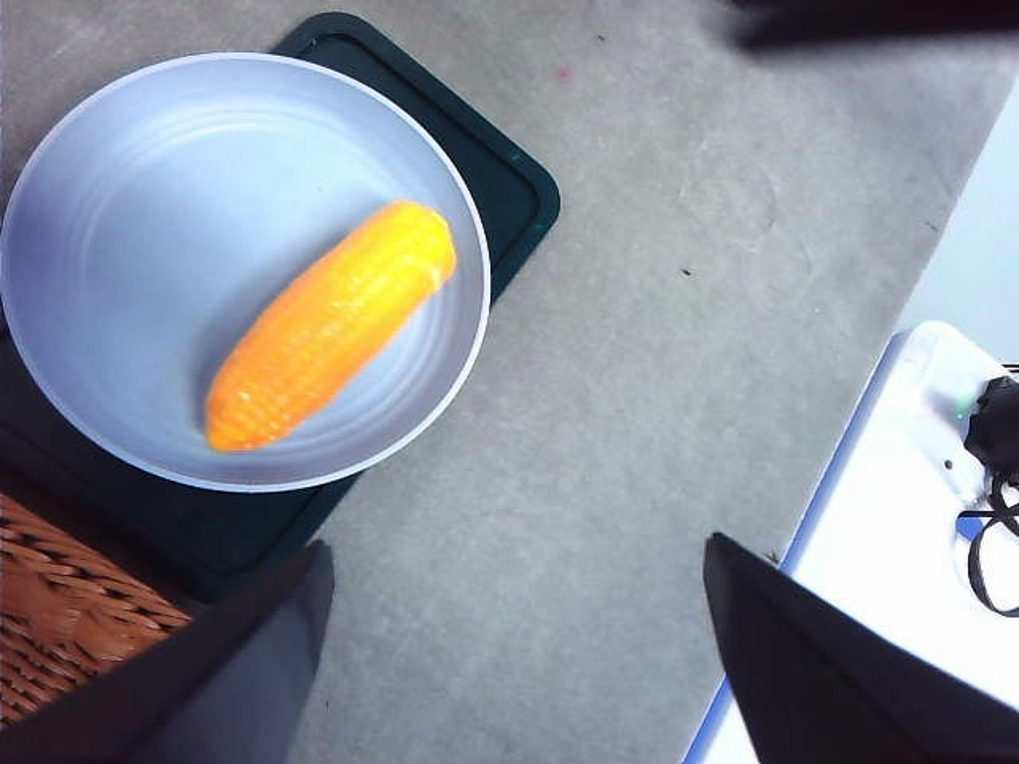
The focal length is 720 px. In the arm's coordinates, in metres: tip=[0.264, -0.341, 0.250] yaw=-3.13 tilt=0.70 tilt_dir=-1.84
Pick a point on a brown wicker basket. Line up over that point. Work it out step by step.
Brown wicker basket: at (75, 616)
Going straight down, the gripper lands at: (413, 594)
Gap right in the image ≈ -0.125 m
Gap up in the image ≈ -0.010 m
Image right, in the arm's axes = (cos(yaw), sin(yaw)) = (cos(-3.13), sin(-3.13)) = (-1.000, -0.012)
Image up, in the arm's axes = (-sin(yaw), cos(yaw)) = (0.012, -1.000)
Move = gap right · image right + gap up · image up = -0.125 · (-1.000, -0.012) + (-0.010) · (0.012, -1.000) = (0.125, 0.011) m
New position = tip + move = (0.264, -0.341) + (0.125, 0.011) = (0.389, -0.330) m
Distance to move = √(0.125² + 0.011²) = 0.125 m
Lined up to begin with (within 0.02 m)? 0.125 ≥ 0.02, so no
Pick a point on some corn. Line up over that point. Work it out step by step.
Corn: at (338, 314)
Going straight down, the gripper lands at: (413, 594)
Gap right in the image ≈ -0.042 m
Gap up in the image ≈ 0.111 m
Image right, in the arm's axes = (cos(yaw), sin(yaw)) = (cos(-3.13), sin(-3.13)) = (-1.000, -0.012)
Image up, in the arm's axes = (-sin(yaw), cos(yaw)) = (0.012, -1.000)
Move = gap right · image right + gap up · image up = -0.042 · (-1.000, -0.012) + 0.111 · (0.012, -1.000) = (0.043, -0.110) m
New position = tip + move = (0.264, -0.341) + (0.043, -0.110) = (0.307, -0.451) m
Distance to move = √(0.043² + (-0.110)²) = 0.118 m
Lined up to begin with (within 0.02 m)? 0.118 ≥ 0.02, so no
